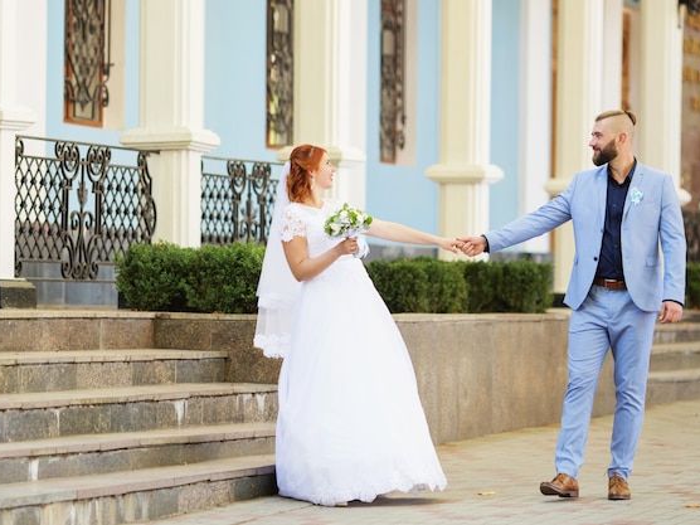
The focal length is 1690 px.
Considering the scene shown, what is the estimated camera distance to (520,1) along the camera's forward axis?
1011 inches

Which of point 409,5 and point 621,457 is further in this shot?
point 409,5

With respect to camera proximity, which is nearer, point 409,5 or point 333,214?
point 333,214

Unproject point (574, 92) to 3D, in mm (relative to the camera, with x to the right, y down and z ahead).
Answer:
(2575, -1947, 19340)

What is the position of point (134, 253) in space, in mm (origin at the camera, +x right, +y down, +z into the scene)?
(-1595, -65, 12454)

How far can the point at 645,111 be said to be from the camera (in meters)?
21.8

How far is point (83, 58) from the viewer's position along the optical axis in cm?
1786

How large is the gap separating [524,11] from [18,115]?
15.2 meters

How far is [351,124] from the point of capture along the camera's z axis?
21766 mm

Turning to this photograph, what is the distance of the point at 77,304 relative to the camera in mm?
15817

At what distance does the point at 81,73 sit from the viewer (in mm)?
17847

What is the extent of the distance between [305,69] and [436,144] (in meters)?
9.57

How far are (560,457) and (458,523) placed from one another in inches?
45.7

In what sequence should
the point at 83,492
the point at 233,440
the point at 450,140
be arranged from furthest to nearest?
the point at 450,140
the point at 233,440
the point at 83,492

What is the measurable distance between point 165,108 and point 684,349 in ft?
23.6

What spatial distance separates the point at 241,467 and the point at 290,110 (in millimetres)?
11979

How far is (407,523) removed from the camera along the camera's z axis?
8.86 m

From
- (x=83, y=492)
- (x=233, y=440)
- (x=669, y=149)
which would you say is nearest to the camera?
(x=83, y=492)

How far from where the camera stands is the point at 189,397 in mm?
10511

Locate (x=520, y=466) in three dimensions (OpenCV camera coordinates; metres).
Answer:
(1.19, 1.42, 11.72)

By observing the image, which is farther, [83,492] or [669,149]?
[669,149]

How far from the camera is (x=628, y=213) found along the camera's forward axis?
987 cm

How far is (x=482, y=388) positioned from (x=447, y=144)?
14.4 ft
